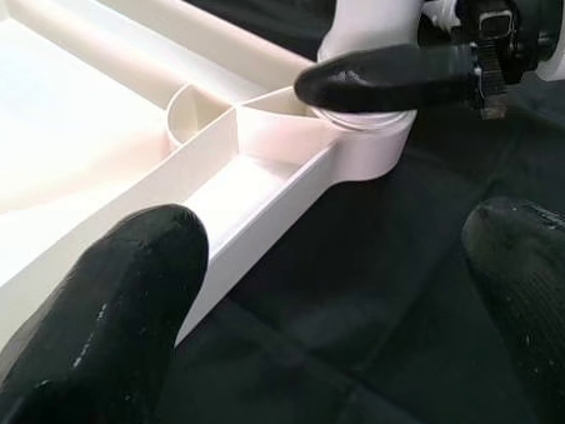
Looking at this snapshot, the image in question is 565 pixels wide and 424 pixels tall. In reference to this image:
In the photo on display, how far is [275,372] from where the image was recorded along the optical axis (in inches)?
8.40

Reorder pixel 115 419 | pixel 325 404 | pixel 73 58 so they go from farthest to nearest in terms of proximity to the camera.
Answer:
pixel 73 58 > pixel 325 404 > pixel 115 419

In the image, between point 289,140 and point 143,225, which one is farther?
point 289,140

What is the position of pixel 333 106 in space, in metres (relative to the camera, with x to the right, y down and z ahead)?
(0.020, -0.042, 0.201)

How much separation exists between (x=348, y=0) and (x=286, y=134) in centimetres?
6.6

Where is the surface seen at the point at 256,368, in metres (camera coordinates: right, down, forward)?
(-0.011, 0.064, 0.214)

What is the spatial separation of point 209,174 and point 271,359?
0.089m

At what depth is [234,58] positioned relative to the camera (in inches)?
10.84

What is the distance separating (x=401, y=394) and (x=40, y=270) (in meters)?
0.148

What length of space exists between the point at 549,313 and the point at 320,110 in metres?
0.165

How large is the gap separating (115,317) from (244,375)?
6.20 inches

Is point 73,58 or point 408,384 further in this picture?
point 73,58

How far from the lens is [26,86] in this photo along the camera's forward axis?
28.3 cm

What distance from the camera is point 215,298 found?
8.39 inches

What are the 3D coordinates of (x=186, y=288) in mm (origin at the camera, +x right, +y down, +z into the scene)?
(-17, 13, 90)

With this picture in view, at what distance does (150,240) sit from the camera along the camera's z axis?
7.7cm

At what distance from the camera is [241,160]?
25.2 centimetres

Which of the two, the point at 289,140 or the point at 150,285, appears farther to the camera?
the point at 289,140

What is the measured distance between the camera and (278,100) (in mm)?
242

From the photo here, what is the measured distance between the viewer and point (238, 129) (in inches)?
9.61

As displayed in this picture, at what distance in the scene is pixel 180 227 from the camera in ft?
0.292

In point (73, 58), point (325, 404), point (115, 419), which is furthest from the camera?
point (73, 58)

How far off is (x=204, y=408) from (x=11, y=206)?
0.414 ft
